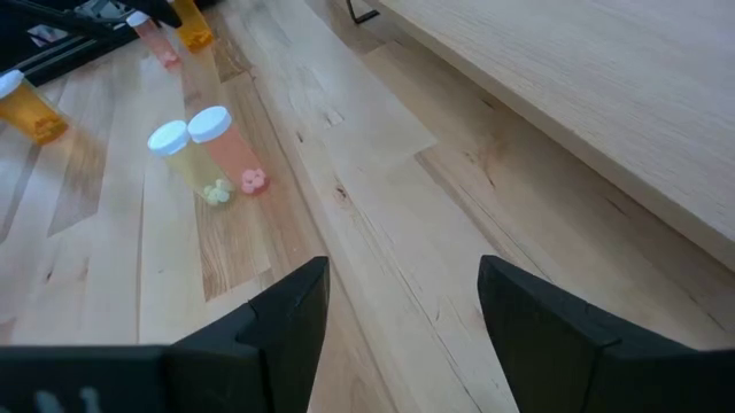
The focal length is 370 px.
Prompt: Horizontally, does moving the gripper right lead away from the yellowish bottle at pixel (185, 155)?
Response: Yes.

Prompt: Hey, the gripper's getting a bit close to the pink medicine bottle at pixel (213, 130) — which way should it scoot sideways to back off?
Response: Right.

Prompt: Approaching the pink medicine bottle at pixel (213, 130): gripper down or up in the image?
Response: Up.

